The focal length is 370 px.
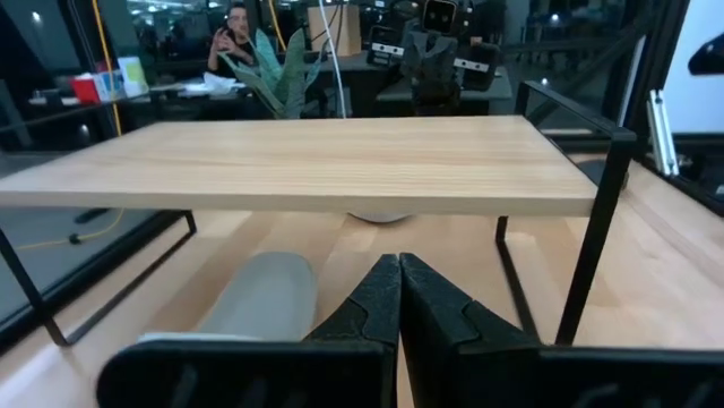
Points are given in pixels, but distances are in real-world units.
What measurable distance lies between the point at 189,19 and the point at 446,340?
10.680 ft

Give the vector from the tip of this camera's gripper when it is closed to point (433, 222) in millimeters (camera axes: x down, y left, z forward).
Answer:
(1, -80, 373)

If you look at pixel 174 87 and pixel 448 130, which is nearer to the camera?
pixel 448 130

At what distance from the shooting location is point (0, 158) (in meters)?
3.651

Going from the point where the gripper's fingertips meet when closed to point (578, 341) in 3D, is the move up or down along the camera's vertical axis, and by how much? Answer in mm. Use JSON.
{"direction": "down", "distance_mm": 87}

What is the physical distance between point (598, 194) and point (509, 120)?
0.600ft

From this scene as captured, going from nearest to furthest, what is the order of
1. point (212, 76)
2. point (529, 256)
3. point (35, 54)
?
point (529, 256), point (212, 76), point (35, 54)

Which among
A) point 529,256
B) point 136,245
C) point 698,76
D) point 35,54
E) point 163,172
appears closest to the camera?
point 163,172

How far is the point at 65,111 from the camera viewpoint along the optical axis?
7.162ft

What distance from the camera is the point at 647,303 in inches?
12.69

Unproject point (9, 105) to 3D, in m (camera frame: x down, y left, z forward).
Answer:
(-0.982, 3.440, 3.513)

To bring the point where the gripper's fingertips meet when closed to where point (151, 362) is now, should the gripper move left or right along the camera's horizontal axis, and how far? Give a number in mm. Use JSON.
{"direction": "left", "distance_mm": 31}

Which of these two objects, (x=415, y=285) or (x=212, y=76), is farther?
(x=212, y=76)

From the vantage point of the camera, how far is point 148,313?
352mm

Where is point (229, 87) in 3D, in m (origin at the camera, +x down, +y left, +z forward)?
(-0.678, 0.773, 2.068)

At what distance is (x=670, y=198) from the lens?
1.662ft

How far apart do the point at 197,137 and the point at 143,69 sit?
2329 millimetres

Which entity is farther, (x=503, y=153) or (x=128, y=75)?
(x=128, y=75)

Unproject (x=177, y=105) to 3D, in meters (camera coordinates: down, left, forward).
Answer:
(-0.563, 1.044, 2.017)

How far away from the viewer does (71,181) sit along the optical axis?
25.4cm

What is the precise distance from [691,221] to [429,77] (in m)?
0.380

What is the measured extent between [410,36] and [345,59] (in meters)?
0.655

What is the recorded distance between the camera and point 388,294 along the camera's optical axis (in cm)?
7.8

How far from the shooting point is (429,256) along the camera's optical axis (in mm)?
411

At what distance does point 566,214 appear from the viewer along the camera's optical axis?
19.5cm

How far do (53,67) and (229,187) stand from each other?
428.6cm

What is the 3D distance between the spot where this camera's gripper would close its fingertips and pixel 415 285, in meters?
0.026
